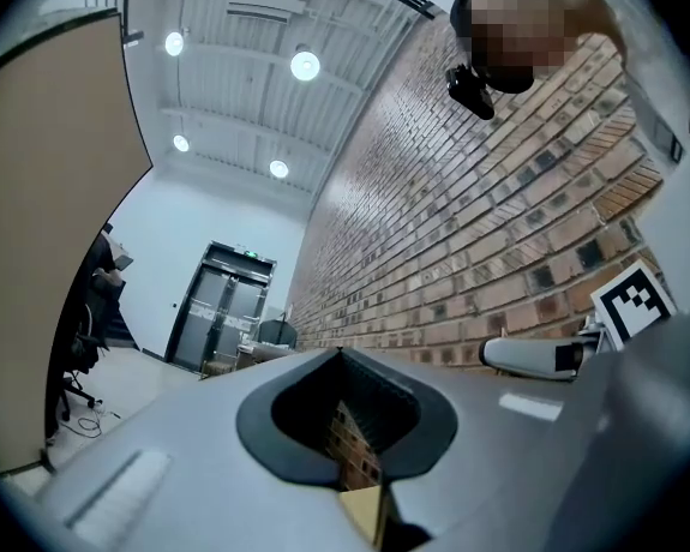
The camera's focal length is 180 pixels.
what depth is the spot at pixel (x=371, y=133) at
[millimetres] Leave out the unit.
1724
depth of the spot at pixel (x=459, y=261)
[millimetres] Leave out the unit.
463
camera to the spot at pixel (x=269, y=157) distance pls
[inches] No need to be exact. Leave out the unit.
186
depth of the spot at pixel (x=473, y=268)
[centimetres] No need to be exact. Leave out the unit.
42
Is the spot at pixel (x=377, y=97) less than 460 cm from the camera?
yes
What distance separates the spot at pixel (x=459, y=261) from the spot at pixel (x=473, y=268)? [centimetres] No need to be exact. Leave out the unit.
5
